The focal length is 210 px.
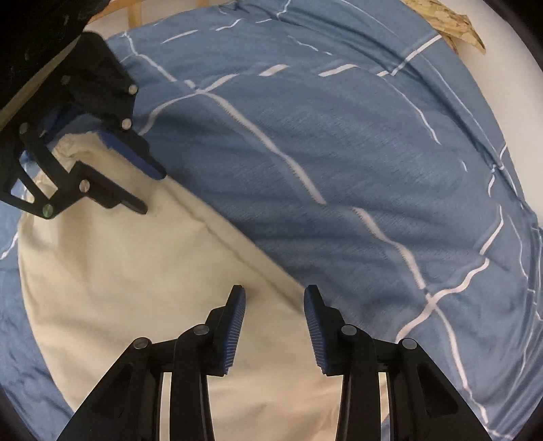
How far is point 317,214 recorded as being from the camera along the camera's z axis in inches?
5.78

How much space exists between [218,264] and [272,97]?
15.5cm

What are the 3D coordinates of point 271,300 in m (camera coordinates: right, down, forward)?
(-0.002, 0.040, 0.121)

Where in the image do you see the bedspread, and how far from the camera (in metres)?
[339,152], 0.162 metres

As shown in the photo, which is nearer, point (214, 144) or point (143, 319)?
point (143, 319)

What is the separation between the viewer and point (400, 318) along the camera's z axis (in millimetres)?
133

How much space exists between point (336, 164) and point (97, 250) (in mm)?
204

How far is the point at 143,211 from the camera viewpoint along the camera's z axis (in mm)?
122

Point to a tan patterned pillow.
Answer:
(445, 24)

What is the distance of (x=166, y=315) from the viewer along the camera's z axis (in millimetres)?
113

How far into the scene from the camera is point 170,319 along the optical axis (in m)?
0.112

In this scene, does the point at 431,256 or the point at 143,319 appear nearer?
the point at 143,319

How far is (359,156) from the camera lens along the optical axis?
0.160m

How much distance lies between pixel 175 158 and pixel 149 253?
8.7cm

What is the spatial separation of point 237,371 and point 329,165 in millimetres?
165

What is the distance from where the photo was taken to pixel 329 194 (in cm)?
15.4

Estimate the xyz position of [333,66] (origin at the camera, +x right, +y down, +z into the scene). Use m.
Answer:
(0.085, -0.238, 0.221)

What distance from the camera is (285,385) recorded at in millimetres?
105

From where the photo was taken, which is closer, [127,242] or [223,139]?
[127,242]
